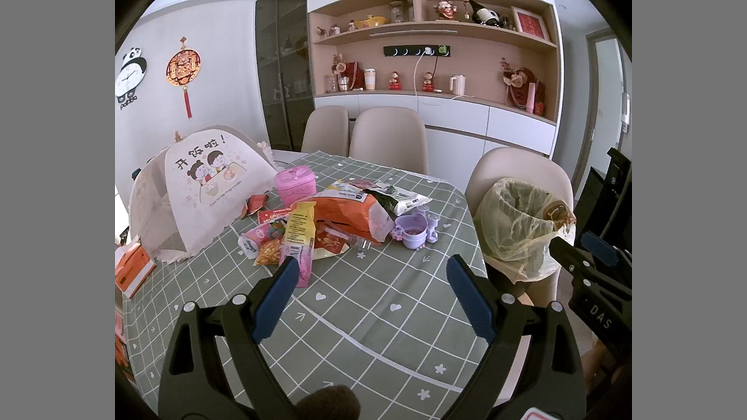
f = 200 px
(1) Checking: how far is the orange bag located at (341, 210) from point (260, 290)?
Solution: 19.9 centimetres
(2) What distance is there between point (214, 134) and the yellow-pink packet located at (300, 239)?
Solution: 47.0 centimetres
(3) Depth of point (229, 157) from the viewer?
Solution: 43.7 centimetres
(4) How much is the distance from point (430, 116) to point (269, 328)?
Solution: 118.5 centimetres
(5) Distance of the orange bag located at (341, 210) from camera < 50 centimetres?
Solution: yes
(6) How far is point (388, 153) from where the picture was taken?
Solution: 107.7 centimetres
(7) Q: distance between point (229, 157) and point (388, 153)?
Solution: 82.1 centimetres
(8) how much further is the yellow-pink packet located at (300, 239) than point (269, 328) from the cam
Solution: 20.0 centimetres
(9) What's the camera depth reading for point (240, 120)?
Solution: 157.8 centimetres
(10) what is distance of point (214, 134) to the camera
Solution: 42.1 centimetres
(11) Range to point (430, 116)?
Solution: 103.2 centimetres
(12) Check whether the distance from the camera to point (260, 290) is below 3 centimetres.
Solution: no
